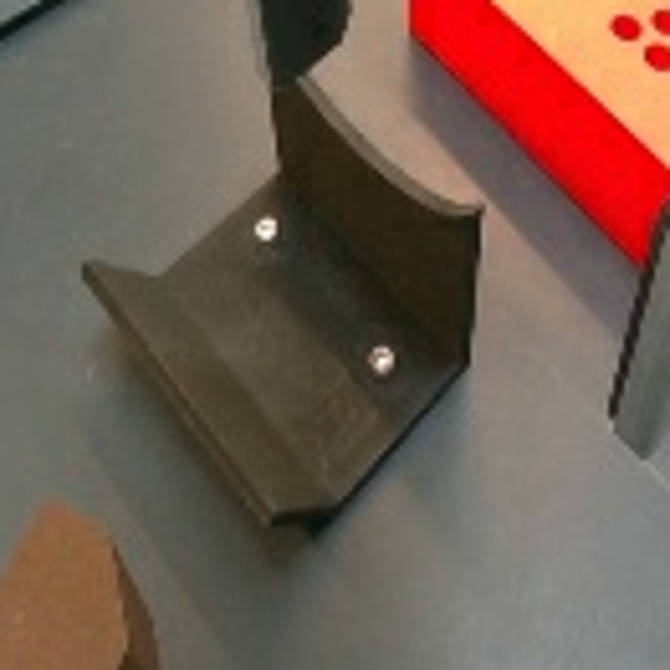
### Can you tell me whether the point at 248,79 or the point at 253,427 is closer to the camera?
point at 253,427

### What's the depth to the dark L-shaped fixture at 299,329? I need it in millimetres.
349

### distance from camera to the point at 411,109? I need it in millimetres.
415

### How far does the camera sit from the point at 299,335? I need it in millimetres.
347

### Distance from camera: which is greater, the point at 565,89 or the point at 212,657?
point at 565,89

